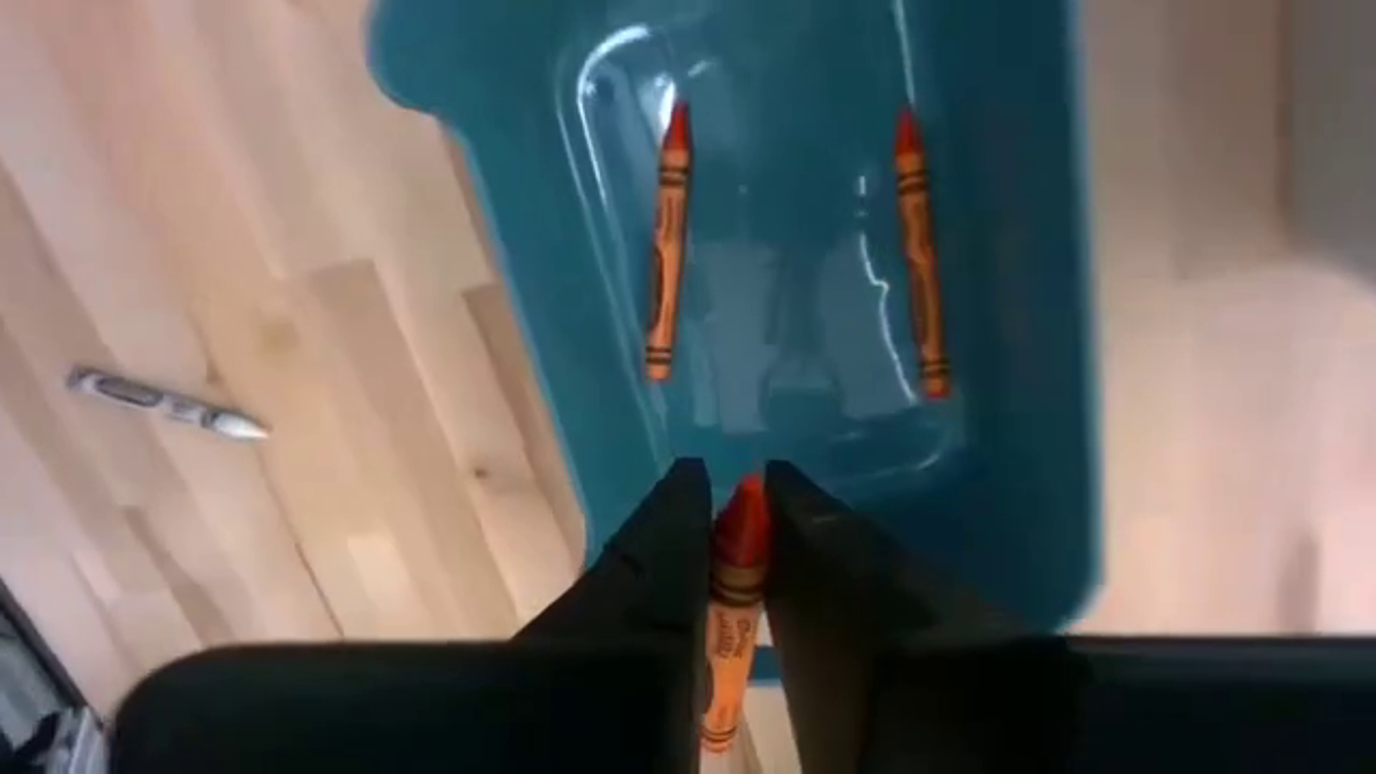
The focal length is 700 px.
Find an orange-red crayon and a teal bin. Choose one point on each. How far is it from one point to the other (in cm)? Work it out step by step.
Orange-red crayon: pixel (910, 153), depth ~ 20.6 cm
Teal bin: pixel (551, 78), depth ~ 21.5 cm
Gap in the image plane ~ 11.1 cm
Depth gap = 21.5 - 20.6 = 0.9 cm
Straight-line distance = sqrt(gap in the image plane**2 + depth gap**2) = sqrt(11.1**2 + 0.9**2) = 11.1 cm
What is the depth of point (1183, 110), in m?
0.20
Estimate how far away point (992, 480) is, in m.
0.21
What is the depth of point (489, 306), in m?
0.26
